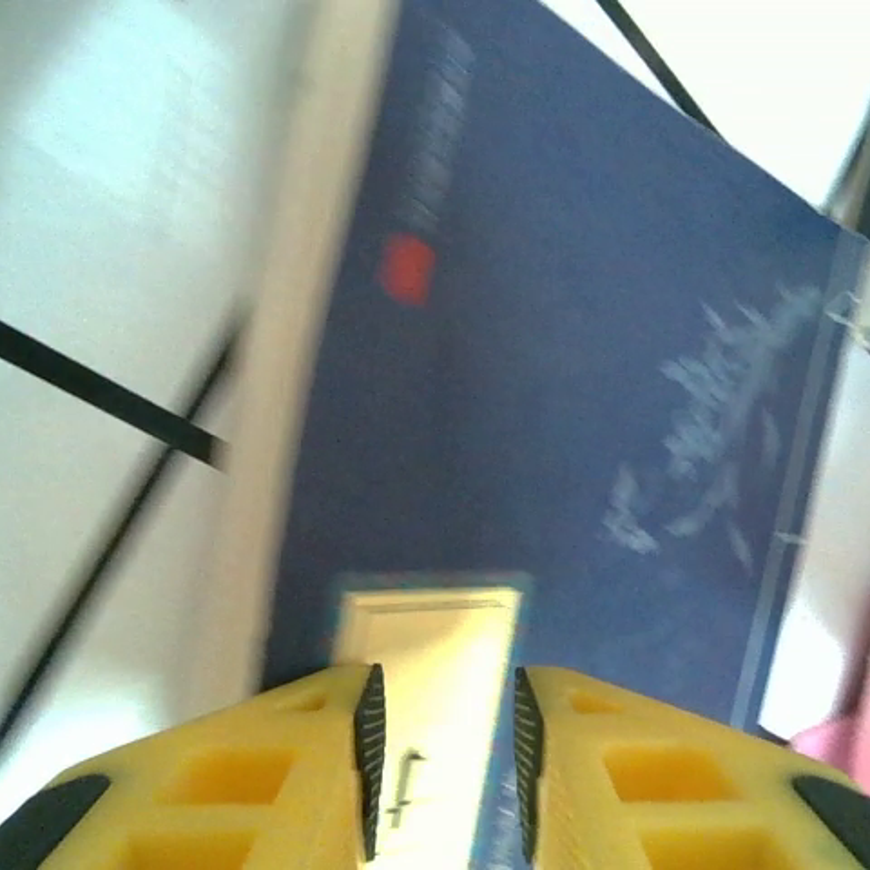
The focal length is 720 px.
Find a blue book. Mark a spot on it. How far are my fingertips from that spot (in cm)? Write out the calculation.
Where the fingertips would meet: at (449, 700), depth ≈ 9.4 cm
Blue book: at (584, 334), depth ≈ 11.0 cm
Forward = object depth − fingertip depth = 11.0 − 9.4 = 1.6 cm
Right of the fingertips ≈ 2.1 cm
Down from the fingertips ≈ -5.0 cm
Total distance = √(forward² + right² + down²) = √(1.6² + 2.1² + (-5.0)²) = 5.7 cm
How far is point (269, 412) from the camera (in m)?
0.086
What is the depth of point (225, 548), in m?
0.104
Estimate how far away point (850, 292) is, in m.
0.154
